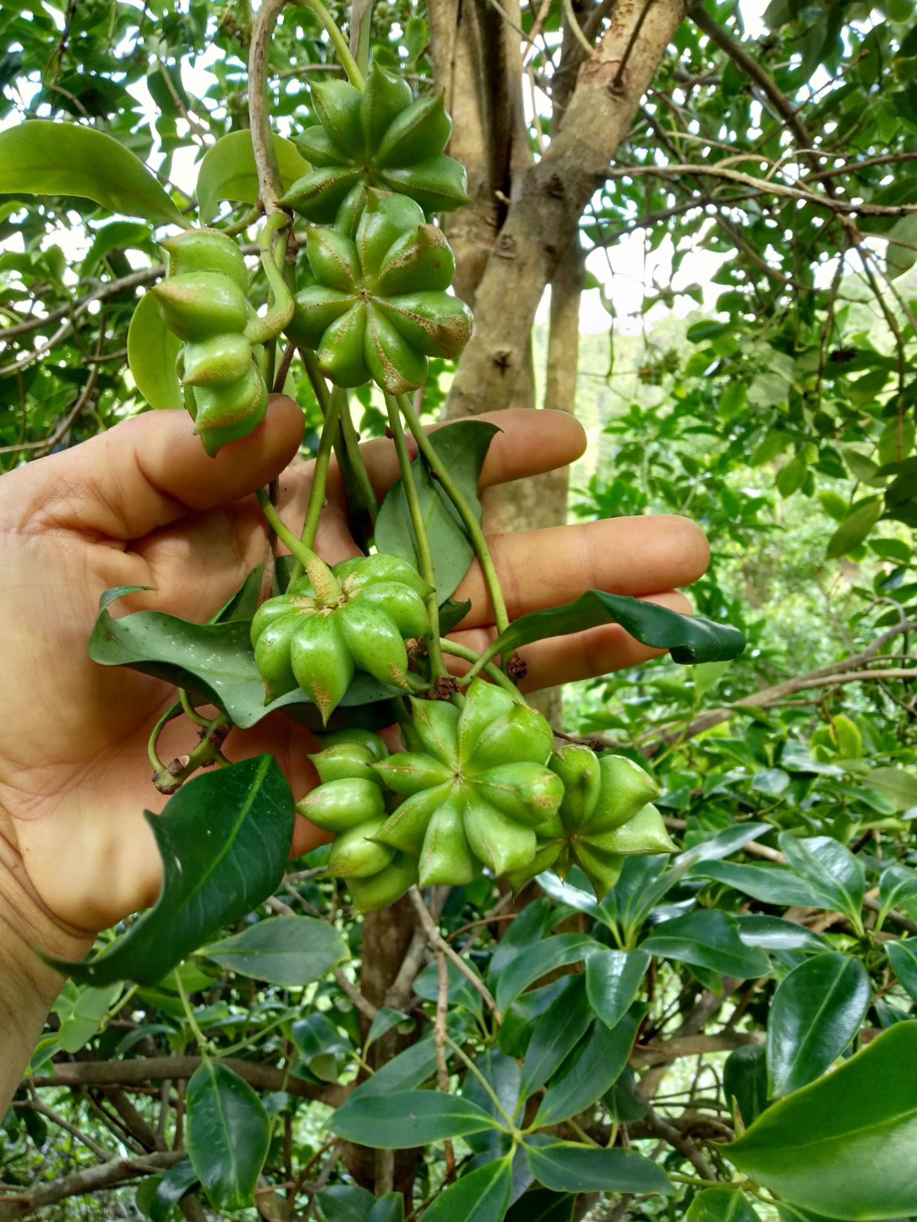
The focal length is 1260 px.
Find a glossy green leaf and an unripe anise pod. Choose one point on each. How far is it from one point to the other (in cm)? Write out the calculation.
Glossy green leaf: at (216, 665), depth ≈ 28.6 cm
Unripe anise pod: at (213, 335), depth ≈ 27.2 cm
Offset across the image ≈ 7.2 cm
Depth offset = 28.6 − 27.2 = 1.4 cm
Total distance = √(offset across the image² + depth offset²) = √(7.2² + 1.4²) = 7.3 cm
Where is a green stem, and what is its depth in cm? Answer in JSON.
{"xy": [420, 537], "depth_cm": 31.2}
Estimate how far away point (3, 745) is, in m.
0.34
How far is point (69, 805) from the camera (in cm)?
35.2
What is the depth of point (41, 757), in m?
0.35
